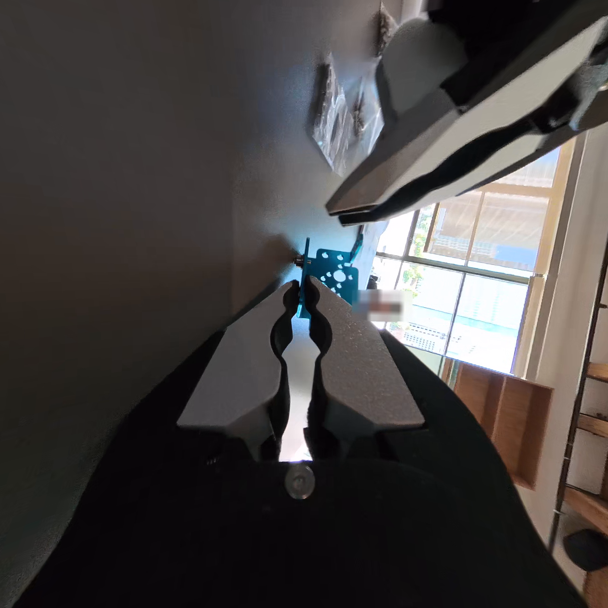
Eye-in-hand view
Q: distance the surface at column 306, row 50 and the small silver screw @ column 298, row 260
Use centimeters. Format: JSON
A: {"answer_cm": 9.3}
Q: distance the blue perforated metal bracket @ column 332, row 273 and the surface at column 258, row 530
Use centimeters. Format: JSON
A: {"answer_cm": 13.2}
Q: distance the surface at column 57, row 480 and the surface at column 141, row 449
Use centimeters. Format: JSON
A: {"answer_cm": 1.8}
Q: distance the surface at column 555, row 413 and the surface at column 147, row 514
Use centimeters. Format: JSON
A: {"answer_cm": 375.5}
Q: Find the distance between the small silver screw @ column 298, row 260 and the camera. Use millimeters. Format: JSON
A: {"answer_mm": 154}
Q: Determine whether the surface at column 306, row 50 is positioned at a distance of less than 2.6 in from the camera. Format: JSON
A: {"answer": false}
